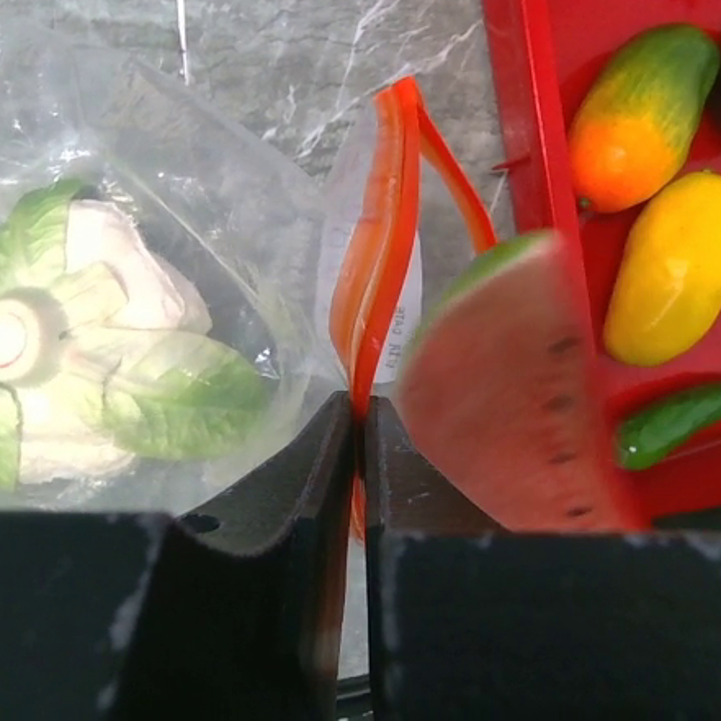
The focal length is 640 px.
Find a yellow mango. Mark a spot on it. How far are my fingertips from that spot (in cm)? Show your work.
Where the fingertips would meet: at (361, 409), depth: about 14.9 cm
Yellow mango: at (689, 239), depth: about 34.3 cm
Ahead = object depth - fingertip depth = 34.3 - 14.9 = 19.4 cm
Right of the fingertips: about 16.9 cm
Down from the fingertips: about -6.8 cm
Distance = sqrt(ahead^2 + right^2 + down^2) = sqrt(19.4^2 + 16.9^2 + (-6.8)^2) = 26.6 cm
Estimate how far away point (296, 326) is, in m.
0.339
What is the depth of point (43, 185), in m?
0.309
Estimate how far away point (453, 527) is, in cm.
7.7
